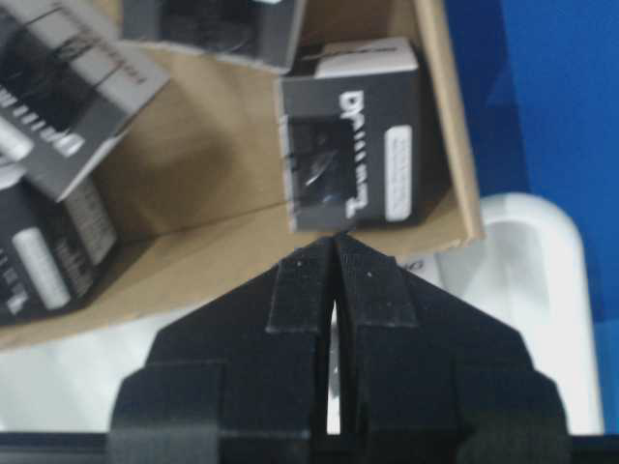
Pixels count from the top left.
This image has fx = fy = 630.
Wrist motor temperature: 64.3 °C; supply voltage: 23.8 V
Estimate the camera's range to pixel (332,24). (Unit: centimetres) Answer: Approx. 25.0 cm
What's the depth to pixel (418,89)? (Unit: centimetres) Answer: Approx. 21.0 cm
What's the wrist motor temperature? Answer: The wrist motor is at 64.3 °C.
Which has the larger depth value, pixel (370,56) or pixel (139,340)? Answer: Pixel (139,340)
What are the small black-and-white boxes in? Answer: An open cardboard carton.
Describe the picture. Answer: A black gripper points toward an open cardboard carton holding several small black-and-white boxes, with a white tray beneath and a blue surface at the right.
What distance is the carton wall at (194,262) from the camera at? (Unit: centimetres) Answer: Approx. 27.0 cm
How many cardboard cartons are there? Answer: One.
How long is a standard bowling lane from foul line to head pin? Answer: It is 60 feet, or about 18.3 metres.
